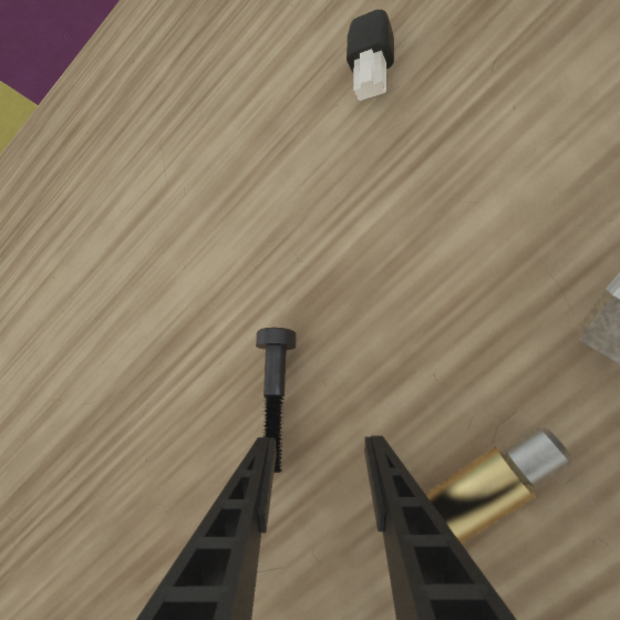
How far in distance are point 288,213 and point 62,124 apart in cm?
21.7

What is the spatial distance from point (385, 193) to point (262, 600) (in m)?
0.15

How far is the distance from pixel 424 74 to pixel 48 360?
237 millimetres

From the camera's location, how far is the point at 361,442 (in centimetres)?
14.2

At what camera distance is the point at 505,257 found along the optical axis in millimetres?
135

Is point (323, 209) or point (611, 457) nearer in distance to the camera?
point (611, 457)

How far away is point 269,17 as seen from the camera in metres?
0.22

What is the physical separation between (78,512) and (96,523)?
0.047 ft

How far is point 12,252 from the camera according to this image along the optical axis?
0.28 meters

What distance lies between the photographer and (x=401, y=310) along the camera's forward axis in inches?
5.77

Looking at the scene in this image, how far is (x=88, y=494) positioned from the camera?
7.61 inches

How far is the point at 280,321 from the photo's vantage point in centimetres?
16.9

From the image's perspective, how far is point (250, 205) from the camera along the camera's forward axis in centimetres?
19.2

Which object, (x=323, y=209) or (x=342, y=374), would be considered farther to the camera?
(x=323, y=209)

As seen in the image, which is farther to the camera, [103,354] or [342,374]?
[103,354]

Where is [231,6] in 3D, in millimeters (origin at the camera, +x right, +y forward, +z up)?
(-44, 236, 173)

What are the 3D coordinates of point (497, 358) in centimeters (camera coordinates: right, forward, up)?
(5.8, 12.9, -1.5)
